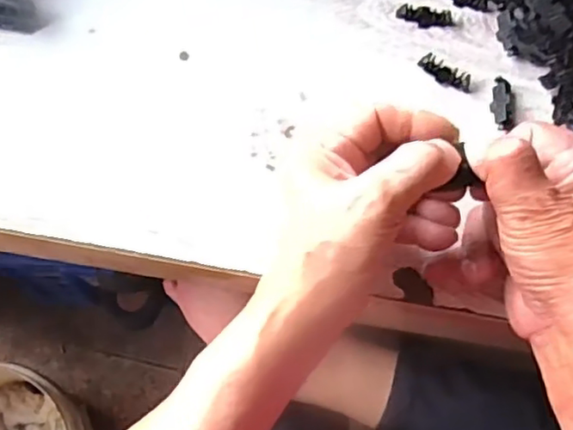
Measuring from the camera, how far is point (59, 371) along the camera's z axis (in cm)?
106.9

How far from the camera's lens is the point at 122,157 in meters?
0.40

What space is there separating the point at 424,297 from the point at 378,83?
0.470 feet

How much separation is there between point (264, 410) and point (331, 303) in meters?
0.07

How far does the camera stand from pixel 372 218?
28.4cm

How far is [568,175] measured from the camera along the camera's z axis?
0.32 m

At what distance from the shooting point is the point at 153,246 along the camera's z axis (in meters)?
0.37

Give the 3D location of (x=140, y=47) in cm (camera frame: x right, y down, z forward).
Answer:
(-9.9, -10.9, 41.2)

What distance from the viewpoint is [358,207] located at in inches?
11.27

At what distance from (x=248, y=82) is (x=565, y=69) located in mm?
198

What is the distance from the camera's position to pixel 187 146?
0.40 metres

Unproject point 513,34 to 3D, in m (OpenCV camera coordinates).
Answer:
(0.142, -0.112, 0.427)

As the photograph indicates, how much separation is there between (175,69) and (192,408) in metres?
0.23

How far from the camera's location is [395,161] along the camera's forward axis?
11.65 inches

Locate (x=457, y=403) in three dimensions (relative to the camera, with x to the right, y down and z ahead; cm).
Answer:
(14.9, 17.0, 54.0)

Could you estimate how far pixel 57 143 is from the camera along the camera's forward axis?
394 millimetres

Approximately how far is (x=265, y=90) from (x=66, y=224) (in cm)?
15.4

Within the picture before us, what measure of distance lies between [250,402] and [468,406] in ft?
1.02
